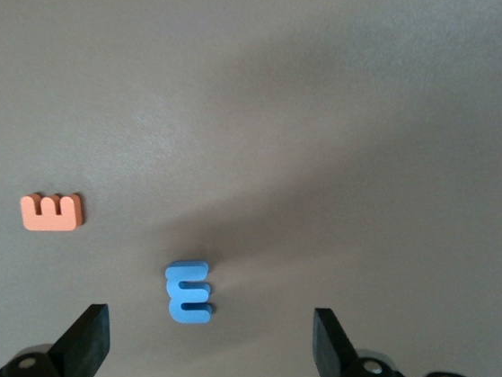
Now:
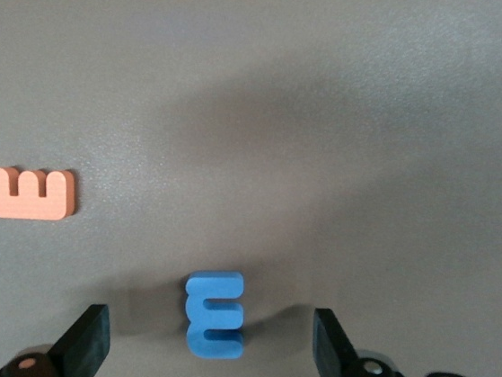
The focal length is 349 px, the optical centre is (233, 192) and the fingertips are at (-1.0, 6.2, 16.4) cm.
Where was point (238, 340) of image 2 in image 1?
[207, 309]
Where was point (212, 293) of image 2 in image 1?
[185, 277]
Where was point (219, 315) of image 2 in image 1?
[191, 293]
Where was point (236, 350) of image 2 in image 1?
[206, 317]
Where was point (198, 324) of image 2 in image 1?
[177, 299]
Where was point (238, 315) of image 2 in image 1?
[205, 292]
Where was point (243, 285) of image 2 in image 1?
[207, 271]
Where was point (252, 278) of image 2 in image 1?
[220, 260]
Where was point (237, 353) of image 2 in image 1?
[207, 318]
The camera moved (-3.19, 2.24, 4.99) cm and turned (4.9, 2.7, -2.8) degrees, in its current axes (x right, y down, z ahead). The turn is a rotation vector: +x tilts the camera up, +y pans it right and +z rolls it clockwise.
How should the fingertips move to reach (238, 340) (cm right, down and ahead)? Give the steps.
Match in image 1: (207, 309)
Lens distortion: small
Corrected for the turn = (207, 309) rotated by (-4.9, -2.7, 2.8) degrees = (183, 342)
Parallax in x = 183 - 238 = -55 px
Pixels from centre = 183 - 233 = -50 px
Depth = (focal length * move right - pixels from centre * move ahead) / parallax = (349 * (-3.19) - (-50) * 4.99) / (-55) = (-1113.31 - (-249.5)) / (-55) = -863.81 / (-55) = 15.7 cm
Right of the camera = (x - centre x) * depth / focal length = (238 - 233) * 15.7 / 349 = 0.2 cm
Down from the camera = (y - centre y) * depth / focal length = (340 - 192) * 15.7 / 349 = 6.7 cm
From the fingertips = (right, down, depth) - fingertips = (0.2, 6.7, 15.7) - (-1.0, 6.2, 16.4) = (1.2, 0.5, -0.7) cm
Between the fingers? yes
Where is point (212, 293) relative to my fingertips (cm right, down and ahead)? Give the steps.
Match in image 1: (185, 277)
Lens distortion: small
Corrected for the turn = (185, 277) rotated by (-4.9, -2.7, 2.8) degrees = (162, 307)
Parallax in x = 162 - 212 = -50 px
Pixels from centre = 162 - 233 = -71 px
Depth = (focal length * move right - pixels from centre * move ahead) / parallax = (349 * (-3.19) - (-71) * 4.99) / (-50) = (-1113.31 - (-354.29)) / (-50) = -759.02 / (-50) = 15.2 cm
Right of the camera = (x - centre x) * depth / focal length = (212 - 233) * 15.2 / 349 = -0.9 cm
Down from the camera = (y - centre y) * depth / focal length = (293 - 192) * 15.2 / 349 = 4.4 cm
From the fingertips = (right, down, depth) - fingertips = (-0.9, 4.4, 15.2) - (-1.0, 6.2, 16.4) = (0.1, -1.8, -1.2) cm
Between the fingers? no
